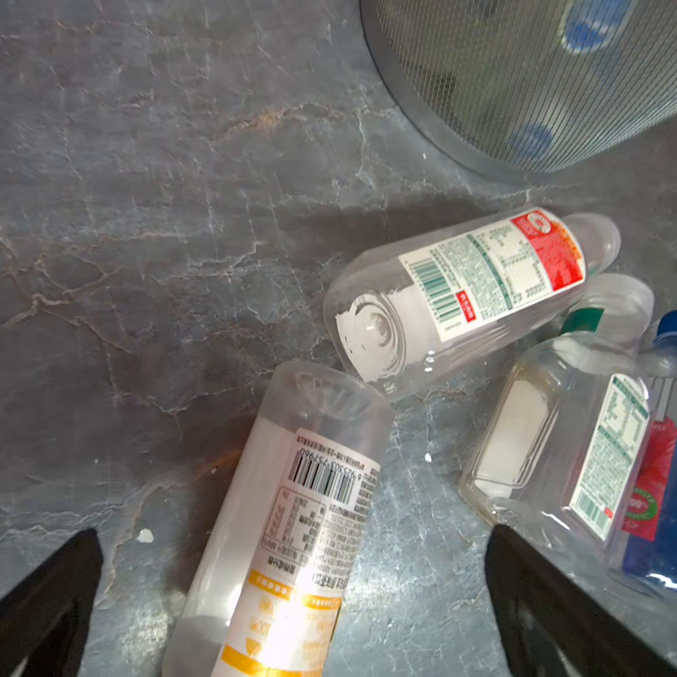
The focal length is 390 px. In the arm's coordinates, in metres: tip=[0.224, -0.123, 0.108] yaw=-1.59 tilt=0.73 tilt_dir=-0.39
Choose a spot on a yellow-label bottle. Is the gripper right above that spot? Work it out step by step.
Yellow-label bottle: pixel (300, 482)
Going straight down, the gripper lands at: (240, 501)
Offset right in the image ≈ 0.020 m
Offset up in the image ≈ 0.007 m
Image right, in the arm's axes = (cos(yaw), sin(yaw)) = (cos(-1.59), sin(-1.59)) = (-0.019, -1.000)
Image up, in the arm's axes = (-sin(yaw), cos(yaw)) = (1.000, -0.019)
Move = offset right · image right + offset up · image up = 0.020 · (-0.019, -1.000) + 0.007 · (1.000, -0.019) = (0.007, -0.020) m
Target = tip + move = (0.224, -0.123) + (0.007, -0.020) = (0.231, -0.143) m
Distance to move = √(0.007² + (-0.020)²) = 0.021 m
Lined up (within 0.02 m)? 0.021 ≥ 0.02, so no
